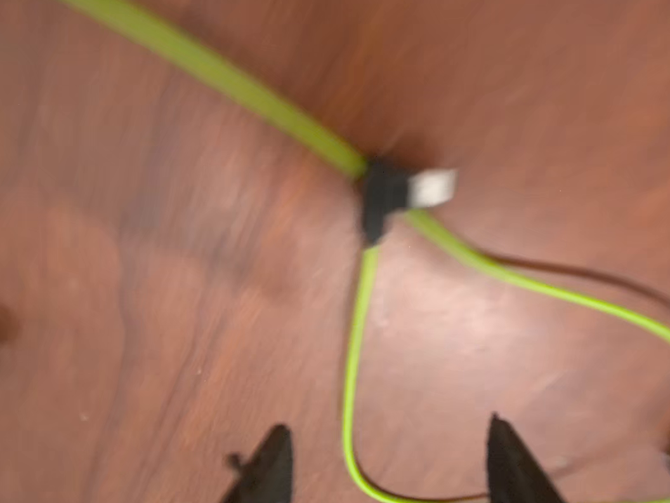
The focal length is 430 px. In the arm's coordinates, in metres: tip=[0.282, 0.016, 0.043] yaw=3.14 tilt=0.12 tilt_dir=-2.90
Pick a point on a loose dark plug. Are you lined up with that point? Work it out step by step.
Loose dark plug: at (390, 195)
Spot straight below the gripper: (382, 332)
Offset right in the picture ≈ 0.002 m
Offset up in the picture ≈ 0.045 m
Picture right, in the arm's axes = (cos(yaw), sin(yaw)) = (cos(3.14), sin(3.14)) = (-1.000, 0.002)
Picture up, in the arm's axes = (-sin(yaw), cos(yaw)) = (-0.002, -1.000)
Move = offset right × picture right + offset up × picture up = 0.002 × (-1.000, 0.002) + 0.045 × (-0.002, -1.000) = (-0.002, -0.045) m
Target = tip + move = (0.282, 0.016) + (-0.002, -0.045) = (0.280, -0.029) m
Distance to move = √((-0.002)² + (-0.045)²) = 0.045 m
Lined up (within 0.02 m)? 0.045 ≥ 0.02, so no
